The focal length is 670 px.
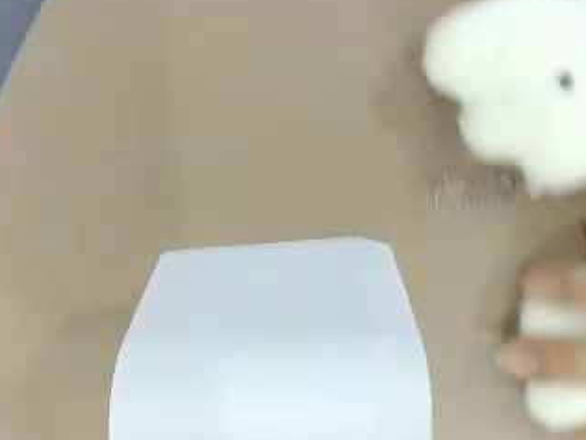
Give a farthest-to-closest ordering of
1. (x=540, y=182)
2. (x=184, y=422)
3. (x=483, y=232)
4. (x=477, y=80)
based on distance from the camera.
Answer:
(x=483, y=232), (x=540, y=182), (x=477, y=80), (x=184, y=422)

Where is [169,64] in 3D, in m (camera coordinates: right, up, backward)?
(-0.039, 0.051, -0.211)

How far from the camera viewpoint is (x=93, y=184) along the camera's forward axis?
0.724 feet

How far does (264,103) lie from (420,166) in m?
0.060

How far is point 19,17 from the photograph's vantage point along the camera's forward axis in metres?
0.954

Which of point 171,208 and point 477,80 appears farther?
point 171,208

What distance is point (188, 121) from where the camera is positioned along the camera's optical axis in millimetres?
219

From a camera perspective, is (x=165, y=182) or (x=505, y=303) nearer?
(x=165, y=182)

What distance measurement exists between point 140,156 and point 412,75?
9.6cm

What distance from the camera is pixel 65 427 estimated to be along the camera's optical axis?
9.80 inches

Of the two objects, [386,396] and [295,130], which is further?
[295,130]

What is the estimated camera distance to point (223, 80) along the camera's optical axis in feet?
0.709

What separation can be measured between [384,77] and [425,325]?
3.83 inches

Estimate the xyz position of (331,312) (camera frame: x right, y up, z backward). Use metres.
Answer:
(0.006, -0.014, -0.102)

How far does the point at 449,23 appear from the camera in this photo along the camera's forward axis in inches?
7.66

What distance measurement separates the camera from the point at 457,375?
267 millimetres

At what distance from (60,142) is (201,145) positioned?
47 mm

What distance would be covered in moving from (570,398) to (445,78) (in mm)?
138

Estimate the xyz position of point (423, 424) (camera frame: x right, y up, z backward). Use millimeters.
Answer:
(19, -28, -90)

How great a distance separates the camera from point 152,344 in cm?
9.5

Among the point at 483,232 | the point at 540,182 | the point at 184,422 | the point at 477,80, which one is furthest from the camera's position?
the point at 483,232

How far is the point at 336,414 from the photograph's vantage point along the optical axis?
88 mm

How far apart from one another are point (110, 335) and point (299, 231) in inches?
3.13
